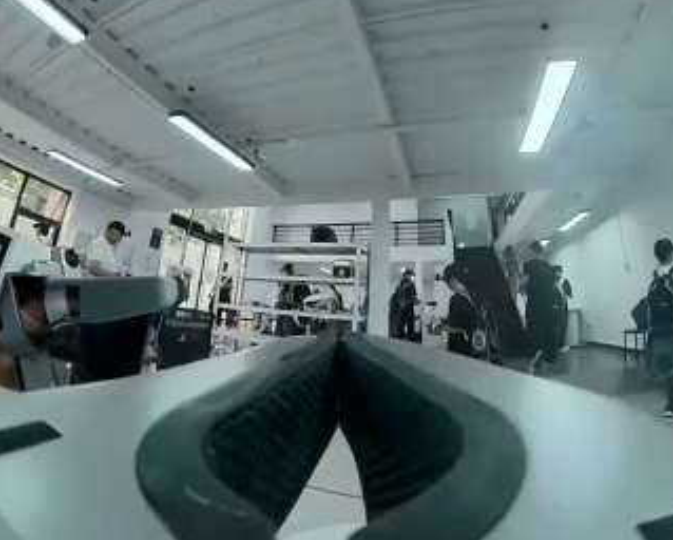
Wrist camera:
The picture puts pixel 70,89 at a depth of 2.41 metres.
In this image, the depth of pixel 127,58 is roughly 1.98 metres.
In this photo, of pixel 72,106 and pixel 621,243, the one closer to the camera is pixel 72,106.
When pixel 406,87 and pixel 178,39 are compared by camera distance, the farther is pixel 406,87.
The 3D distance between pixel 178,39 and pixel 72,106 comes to 2.05 metres.
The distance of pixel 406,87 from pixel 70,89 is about 3.49 metres.
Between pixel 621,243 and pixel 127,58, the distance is 6.61 metres.
